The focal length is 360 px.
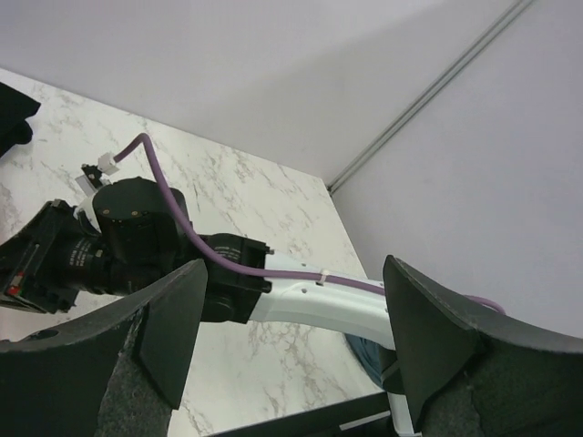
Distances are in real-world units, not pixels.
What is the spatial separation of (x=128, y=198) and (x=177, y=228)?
4.5 centimetres

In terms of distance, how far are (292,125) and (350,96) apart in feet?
0.589

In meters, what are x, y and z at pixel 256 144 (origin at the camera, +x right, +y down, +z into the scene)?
(-0.117, -0.221, 1.042)

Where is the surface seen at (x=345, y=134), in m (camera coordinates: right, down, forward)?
(0.153, -0.268, 1.115)

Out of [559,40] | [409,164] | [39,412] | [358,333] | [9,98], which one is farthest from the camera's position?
[409,164]

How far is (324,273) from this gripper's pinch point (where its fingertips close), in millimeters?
227

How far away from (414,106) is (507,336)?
1.130 meters

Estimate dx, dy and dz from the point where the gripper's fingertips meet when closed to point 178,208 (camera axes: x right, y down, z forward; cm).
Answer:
(-9.4, -2.8, 13.8)

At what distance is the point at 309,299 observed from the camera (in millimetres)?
346

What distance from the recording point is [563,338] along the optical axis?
0.067 m

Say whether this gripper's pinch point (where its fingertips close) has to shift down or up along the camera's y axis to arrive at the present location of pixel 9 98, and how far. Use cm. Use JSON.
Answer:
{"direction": "up", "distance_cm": 21.0}

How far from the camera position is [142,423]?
0.088 metres

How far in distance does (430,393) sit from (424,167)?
3.390 feet

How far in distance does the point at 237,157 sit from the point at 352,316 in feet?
2.409

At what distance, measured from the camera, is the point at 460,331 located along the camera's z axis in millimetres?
77

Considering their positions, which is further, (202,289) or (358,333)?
(358,333)

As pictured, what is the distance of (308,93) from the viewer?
953 mm

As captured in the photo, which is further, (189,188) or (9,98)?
(189,188)

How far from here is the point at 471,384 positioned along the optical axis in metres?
0.072

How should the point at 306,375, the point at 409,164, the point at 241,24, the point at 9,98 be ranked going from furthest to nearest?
the point at 409,164
the point at 241,24
the point at 306,375
the point at 9,98

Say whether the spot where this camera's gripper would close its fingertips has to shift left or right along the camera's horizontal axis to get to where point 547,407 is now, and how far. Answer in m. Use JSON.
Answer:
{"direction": "right", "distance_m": 0.041}

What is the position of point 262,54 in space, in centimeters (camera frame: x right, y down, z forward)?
(-7.9, -38.6, 82.7)

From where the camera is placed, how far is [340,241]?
42.33 inches

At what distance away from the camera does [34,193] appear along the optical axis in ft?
1.870

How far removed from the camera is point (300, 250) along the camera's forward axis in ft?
3.034

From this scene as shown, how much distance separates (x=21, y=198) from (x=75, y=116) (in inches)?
9.87

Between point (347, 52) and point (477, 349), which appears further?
point (347, 52)
